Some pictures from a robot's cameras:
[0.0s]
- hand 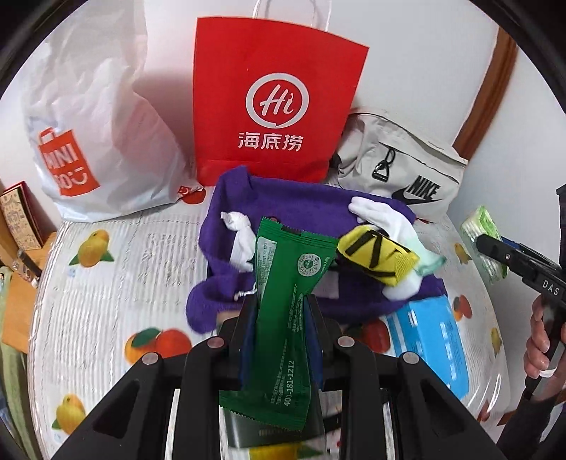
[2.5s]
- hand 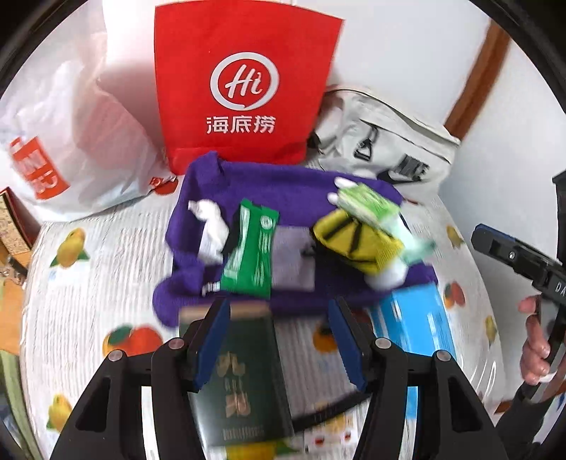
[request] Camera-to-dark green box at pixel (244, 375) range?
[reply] approximately 14.0cm
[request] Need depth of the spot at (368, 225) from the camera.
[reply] approximately 25.1cm
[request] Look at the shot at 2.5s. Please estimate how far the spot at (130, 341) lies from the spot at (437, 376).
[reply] approximately 26.0cm
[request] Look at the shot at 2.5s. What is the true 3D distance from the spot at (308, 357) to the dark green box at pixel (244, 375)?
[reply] approximately 9.7cm
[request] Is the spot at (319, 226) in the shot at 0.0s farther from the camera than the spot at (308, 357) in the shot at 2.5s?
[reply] yes
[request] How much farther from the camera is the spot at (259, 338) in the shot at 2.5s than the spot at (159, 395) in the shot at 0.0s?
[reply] 10.6cm
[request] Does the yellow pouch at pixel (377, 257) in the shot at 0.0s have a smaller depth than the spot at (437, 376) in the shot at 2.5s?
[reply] no
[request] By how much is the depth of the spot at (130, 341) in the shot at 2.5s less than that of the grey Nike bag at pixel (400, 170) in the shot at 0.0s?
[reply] 15.3cm
